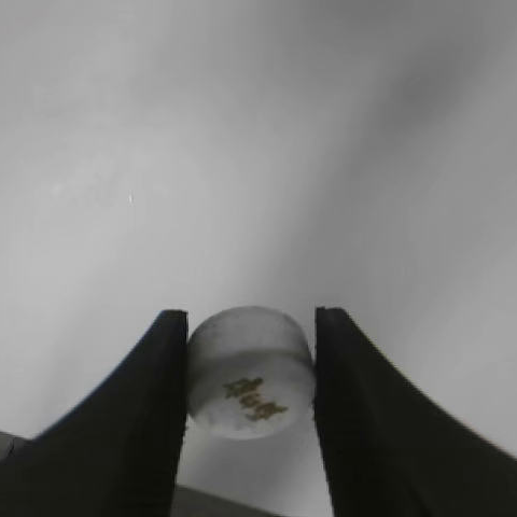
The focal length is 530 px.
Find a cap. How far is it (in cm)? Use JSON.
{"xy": [249, 372], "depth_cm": 10.9}
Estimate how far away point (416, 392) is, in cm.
8.5
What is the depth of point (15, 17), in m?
0.22
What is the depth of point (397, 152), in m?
0.25
